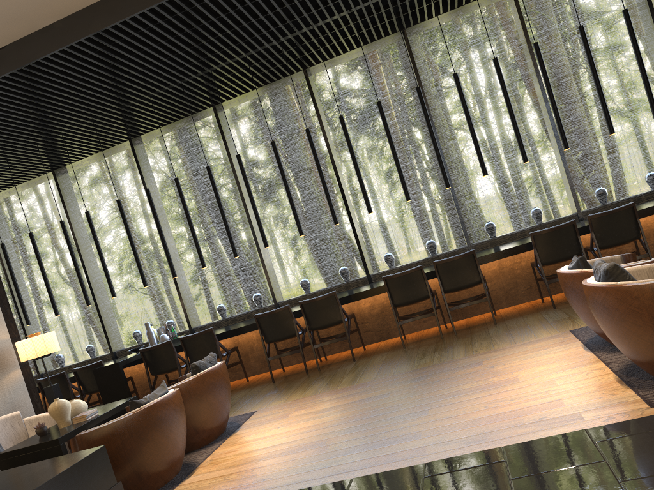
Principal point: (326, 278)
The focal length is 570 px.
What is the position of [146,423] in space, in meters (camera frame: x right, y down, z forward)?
(-1.21, 0.97, 3.78)

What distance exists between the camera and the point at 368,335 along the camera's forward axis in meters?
7.17

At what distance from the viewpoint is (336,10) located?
6.71 meters

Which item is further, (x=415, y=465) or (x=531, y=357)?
(x=531, y=357)

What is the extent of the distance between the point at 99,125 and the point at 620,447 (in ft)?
25.4

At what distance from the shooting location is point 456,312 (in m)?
6.90

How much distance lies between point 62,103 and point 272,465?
5.38 metres

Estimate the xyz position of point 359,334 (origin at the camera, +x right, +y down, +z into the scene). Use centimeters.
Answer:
(40, 67, 685)

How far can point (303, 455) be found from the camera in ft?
12.1

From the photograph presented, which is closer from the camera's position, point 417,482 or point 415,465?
point 417,482

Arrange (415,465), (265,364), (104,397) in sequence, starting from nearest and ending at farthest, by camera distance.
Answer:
(415,465) < (104,397) < (265,364)

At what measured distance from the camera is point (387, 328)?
710 centimetres

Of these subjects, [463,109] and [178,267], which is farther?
[178,267]

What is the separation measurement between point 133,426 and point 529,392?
8.43 feet

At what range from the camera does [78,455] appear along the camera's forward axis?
325 centimetres

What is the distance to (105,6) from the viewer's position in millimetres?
5374

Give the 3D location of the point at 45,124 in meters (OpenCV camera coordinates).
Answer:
(-3.61, -1.99, 7.26)

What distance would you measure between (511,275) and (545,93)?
267 centimetres

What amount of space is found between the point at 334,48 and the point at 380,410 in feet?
19.0

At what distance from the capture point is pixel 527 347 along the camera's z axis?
4.65 metres

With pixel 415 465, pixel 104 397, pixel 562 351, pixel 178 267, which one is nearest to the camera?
pixel 415 465

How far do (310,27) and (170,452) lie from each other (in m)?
5.37

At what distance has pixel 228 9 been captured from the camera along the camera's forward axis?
228 inches
